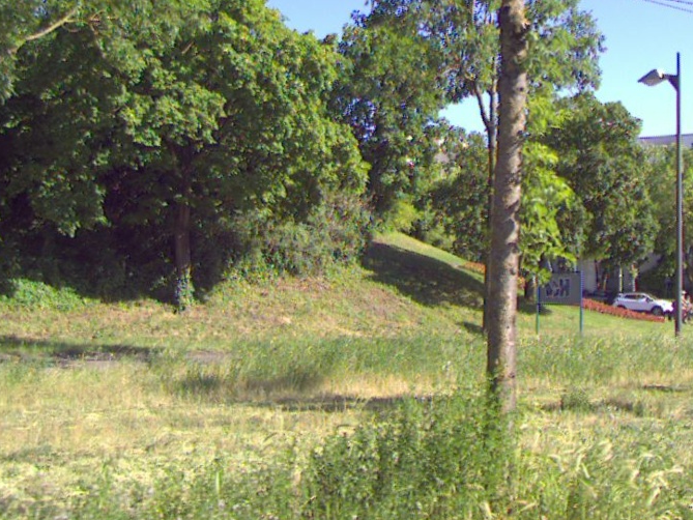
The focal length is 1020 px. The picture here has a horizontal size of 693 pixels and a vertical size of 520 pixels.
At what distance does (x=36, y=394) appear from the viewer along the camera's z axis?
37.6 feet

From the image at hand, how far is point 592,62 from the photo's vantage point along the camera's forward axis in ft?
67.2

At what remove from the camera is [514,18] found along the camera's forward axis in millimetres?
4859

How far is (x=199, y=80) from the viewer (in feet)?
102

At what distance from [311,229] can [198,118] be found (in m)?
7.48

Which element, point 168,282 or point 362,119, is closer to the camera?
point 168,282

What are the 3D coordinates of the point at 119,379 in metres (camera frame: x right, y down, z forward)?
(-2.83, 1.43, 12.45)

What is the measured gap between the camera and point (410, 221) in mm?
52261

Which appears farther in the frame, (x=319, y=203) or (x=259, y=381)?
(x=319, y=203)

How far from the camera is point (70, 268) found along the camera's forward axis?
99.2 ft

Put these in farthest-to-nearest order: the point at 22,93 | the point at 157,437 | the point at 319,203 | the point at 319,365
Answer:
the point at 319,203
the point at 22,93
the point at 319,365
the point at 157,437

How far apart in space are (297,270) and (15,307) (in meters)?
11.1

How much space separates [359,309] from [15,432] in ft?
83.6

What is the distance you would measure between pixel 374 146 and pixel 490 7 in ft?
132

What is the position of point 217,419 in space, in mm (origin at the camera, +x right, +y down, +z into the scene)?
(-1295, 1511, 9975)

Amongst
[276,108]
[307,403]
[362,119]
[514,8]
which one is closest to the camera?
[514,8]

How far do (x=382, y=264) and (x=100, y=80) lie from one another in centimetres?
1598

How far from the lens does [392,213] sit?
48.9 meters

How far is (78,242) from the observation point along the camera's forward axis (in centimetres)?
3127

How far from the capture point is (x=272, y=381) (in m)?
12.9

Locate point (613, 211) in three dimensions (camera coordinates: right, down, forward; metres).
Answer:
(9.94, -1.71, 39.59)

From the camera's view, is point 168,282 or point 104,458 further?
point 168,282

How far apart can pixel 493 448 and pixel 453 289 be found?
3389cm
